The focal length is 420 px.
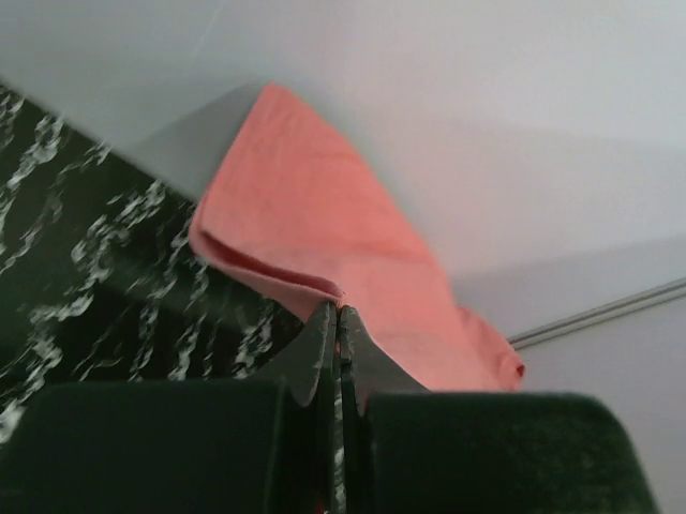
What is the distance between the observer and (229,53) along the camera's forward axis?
0.522 m

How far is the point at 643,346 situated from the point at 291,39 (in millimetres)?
919

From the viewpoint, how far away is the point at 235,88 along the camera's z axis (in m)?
0.560

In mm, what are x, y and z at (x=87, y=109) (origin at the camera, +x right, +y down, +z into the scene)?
(-369, -217, 594)

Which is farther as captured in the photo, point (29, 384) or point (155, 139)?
point (155, 139)

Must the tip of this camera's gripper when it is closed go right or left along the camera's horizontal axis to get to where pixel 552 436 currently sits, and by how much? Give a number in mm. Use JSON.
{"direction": "right", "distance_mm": 18}

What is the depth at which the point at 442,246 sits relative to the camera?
0.805 m

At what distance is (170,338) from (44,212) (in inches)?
9.07

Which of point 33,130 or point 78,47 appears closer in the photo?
point 78,47

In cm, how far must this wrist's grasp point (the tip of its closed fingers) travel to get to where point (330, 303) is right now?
0.7

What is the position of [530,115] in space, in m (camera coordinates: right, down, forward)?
(0.257, -0.202, 0.575)

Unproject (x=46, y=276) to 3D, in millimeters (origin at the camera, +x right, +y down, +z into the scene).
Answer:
(-363, 19, 504)

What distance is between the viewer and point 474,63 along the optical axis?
0.520 metres

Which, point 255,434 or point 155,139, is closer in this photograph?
point 255,434

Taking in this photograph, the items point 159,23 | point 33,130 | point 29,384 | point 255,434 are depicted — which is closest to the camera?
point 255,434

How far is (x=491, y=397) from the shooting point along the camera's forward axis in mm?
34

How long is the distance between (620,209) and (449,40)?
443mm

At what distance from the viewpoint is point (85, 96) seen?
578 millimetres

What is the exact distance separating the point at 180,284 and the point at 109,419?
651 mm

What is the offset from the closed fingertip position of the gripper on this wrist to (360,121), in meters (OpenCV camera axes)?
(0.025, -0.218, 0.444)

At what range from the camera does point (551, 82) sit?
1.763 feet

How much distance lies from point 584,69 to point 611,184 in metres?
0.227

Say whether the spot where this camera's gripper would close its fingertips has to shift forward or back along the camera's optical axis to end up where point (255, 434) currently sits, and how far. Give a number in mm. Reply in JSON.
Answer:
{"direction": "back", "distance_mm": 116}

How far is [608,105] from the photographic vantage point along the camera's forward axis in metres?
0.559

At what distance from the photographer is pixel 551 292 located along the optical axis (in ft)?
2.995

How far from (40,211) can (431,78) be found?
1.745 feet

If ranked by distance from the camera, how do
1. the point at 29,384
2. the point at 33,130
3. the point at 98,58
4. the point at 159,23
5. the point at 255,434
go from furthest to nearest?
the point at 33,130 > the point at 98,58 > the point at 159,23 > the point at 29,384 > the point at 255,434
